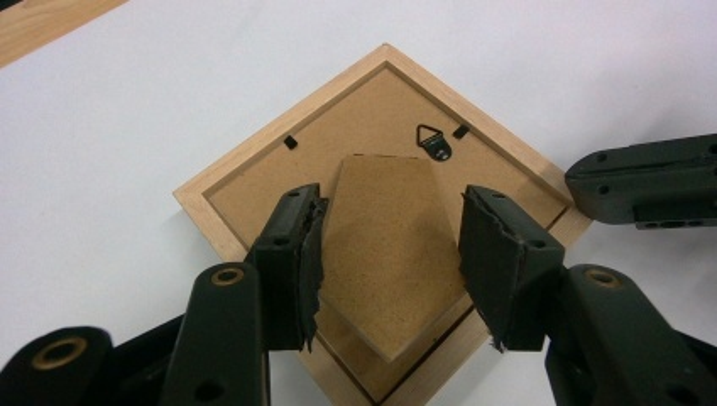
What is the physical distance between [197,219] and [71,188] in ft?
0.322

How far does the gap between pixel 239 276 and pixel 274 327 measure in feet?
0.046

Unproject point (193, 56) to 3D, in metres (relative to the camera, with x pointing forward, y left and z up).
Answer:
(0.224, 0.101, 0.090)

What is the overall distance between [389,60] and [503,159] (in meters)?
0.070

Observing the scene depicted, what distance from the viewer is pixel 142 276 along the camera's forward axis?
166mm

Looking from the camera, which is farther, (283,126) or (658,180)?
(283,126)

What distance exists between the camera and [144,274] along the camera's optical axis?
16.7 centimetres

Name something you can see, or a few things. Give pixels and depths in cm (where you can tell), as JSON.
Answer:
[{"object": "small metal hanger", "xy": [433, 141]}, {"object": "easel stand", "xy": [384, 254], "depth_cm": 9.9}]

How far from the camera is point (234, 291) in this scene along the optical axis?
6.3 centimetres

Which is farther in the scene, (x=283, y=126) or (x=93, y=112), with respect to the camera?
(x=93, y=112)

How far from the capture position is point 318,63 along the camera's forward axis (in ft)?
0.707

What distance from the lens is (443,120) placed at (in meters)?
0.161

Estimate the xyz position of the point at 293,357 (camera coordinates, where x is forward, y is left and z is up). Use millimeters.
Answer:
(150, 27, -63)

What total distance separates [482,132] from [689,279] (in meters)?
0.107

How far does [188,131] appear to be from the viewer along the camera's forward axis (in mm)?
200

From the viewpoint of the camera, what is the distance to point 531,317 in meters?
0.072

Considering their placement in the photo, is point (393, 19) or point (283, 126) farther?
point (393, 19)

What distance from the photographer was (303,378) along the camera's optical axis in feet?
0.478
